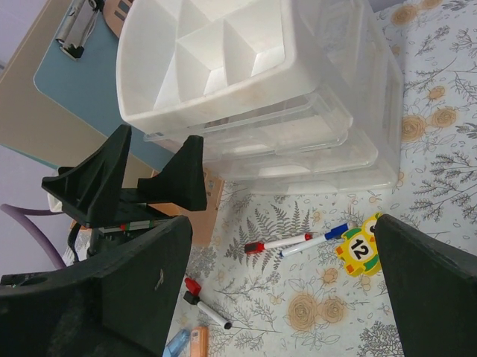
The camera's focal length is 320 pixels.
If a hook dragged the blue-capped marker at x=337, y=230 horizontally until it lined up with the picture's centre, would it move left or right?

left

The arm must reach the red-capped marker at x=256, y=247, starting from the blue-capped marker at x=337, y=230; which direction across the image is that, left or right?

left

